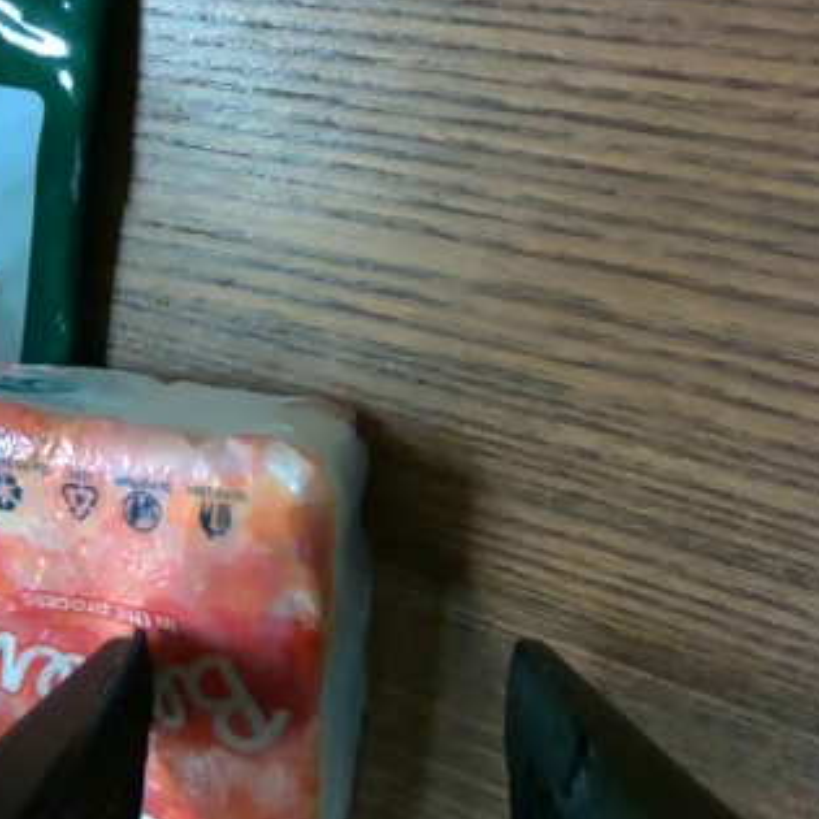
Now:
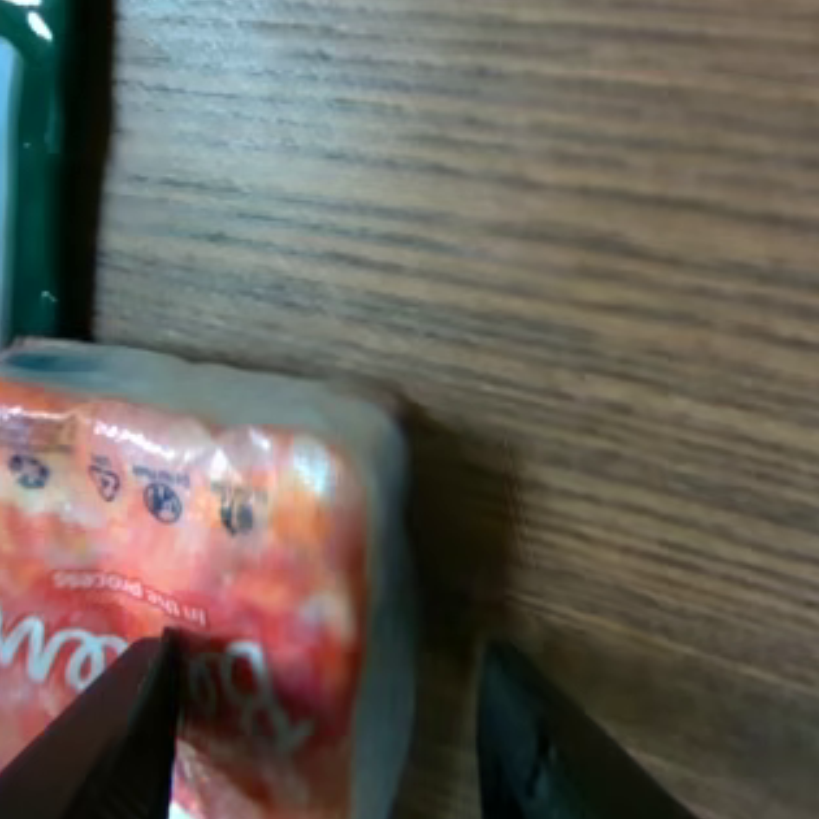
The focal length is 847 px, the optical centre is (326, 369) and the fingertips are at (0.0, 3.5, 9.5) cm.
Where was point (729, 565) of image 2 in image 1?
[682, 599]
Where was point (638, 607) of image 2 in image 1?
[599, 634]
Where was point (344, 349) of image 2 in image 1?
[341, 390]
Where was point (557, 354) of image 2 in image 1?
[534, 404]
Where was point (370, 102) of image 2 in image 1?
[373, 169]
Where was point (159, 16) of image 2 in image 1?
[181, 78]
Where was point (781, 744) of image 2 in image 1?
[723, 762]
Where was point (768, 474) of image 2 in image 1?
[719, 519]
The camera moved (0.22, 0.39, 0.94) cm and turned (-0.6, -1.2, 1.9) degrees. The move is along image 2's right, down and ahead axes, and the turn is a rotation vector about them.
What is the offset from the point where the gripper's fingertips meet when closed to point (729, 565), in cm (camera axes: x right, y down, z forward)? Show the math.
Same point in image 1: (682, 599)
Lens distortion: small
With the camera's turn undone = (682, 599) rotated by (0.6, 1.2, -1.9) degrees = (709, 579)
Parallax in x = 709 - 729 = -20 px
Pixels from centre = 709 - 326 = 383 px
Depth = (focal length * move right - pixels from centre * move ahead) / parallax = (847 * 0.22 - 383 * 0.94) / (-20) = (186.34 - 360.02) / (-20) = -173.68 / (-20) = 8.7 cm
Right of the camera = (x - centre x) * depth / focal length = (729 - 326) * 8.7 / 847 = 4.1 cm
Down from the camera = (y - centre y) * depth / focal length = (565 - 369) * 8.7 / 847 = 2.0 cm
Offset = (right, down, depth) - fingertips = (4.1, 2.0, 8.7) - (0.0, 3.5, 9.5) = (4.1, -1.5, -0.8) cm
Would closing now pinch that exact spot? maybe
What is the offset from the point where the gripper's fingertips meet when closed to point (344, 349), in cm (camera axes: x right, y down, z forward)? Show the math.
Same point in image 1: (341, 390)
Lens distortion: small
With the camera's turn undone = (341, 390) rotated by (0.6, 1.2, -1.9) degrees = (359, 380)
Parallax in y = 380 - 349 = 31 px
Pixels from centre = 380 - 369 = 11 px
Depth = (focal length * move down - pixels from centre * move ahead) / parallax = (847 * 0.39 - 11 * 0.94) / 31 = (330.33 - 10.34) / 31 = 319.99 / 31 = 10.3 cm
Right of the camera = (x - centre x) * depth / focal length = (344 - 326) * 10.3 / 847 = 0.2 cm
Down from the camera = (y - centre y) * depth / focal length = (349 - 369) * 10.3 / 847 = -0.2 cm
Offset = (right, down, depth) - fingertips = (0.2, -0.2, 10.3) - (0.0, 3.5, 9.5) = (0.2, -3.7, 0.8) cm
Would closing now pinch that exact spot? no
